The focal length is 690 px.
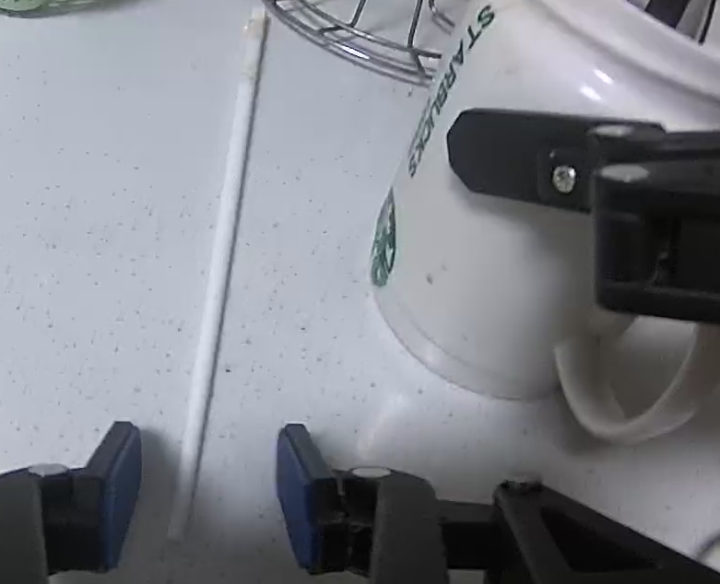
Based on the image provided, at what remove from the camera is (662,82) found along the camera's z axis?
0.131m

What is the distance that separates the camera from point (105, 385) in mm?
178

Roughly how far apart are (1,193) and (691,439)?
0.848 ft

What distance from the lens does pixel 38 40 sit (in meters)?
0.265

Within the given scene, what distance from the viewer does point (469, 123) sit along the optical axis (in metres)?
0.152

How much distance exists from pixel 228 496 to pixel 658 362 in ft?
0.527

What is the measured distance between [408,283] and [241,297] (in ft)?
0.170

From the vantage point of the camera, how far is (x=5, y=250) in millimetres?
195

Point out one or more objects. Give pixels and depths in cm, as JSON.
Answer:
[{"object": "single white chopstick", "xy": [226, 255], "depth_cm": 21.9}]

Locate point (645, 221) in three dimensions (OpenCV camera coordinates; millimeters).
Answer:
(44, -10, 99)

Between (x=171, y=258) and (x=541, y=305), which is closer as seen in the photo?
(x=541, y=305)

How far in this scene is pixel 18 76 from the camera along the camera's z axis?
248 millimetres

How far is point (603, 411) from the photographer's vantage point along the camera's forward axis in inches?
6.96

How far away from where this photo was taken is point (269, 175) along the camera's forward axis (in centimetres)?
24.8

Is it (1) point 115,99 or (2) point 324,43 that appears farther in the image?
(2) point 324,43

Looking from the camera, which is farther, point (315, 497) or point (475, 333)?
point (475, 333)

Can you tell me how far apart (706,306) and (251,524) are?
0.121m

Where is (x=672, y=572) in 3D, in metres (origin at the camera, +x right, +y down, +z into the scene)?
(0.041, 0.034, 0.075)
